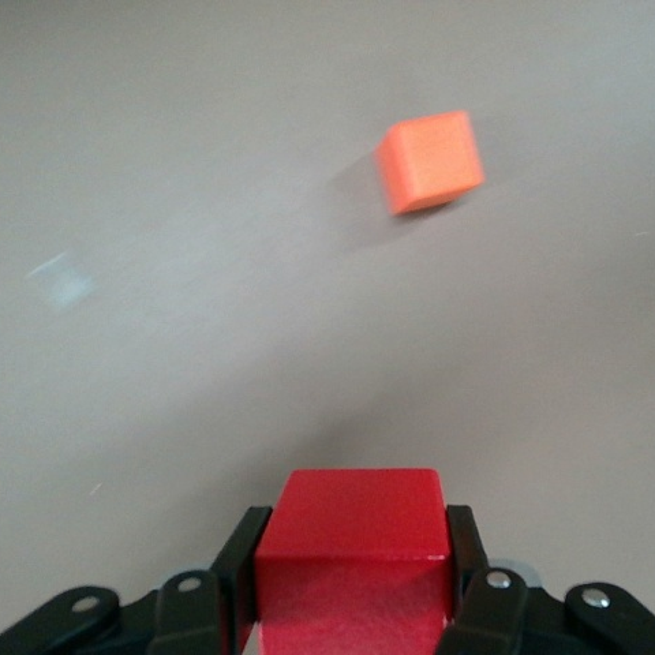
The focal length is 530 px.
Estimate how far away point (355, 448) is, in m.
0.379
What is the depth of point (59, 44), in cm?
32.5
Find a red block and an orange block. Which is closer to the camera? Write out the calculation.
Red block: at (354, 579), depth ≈ 12.8 cm
Orange block: at (427, 156), depth ≈ 34.3 cm
Comparison: 12.8 < 34.3
Answer: red block
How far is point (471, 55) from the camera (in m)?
0.397
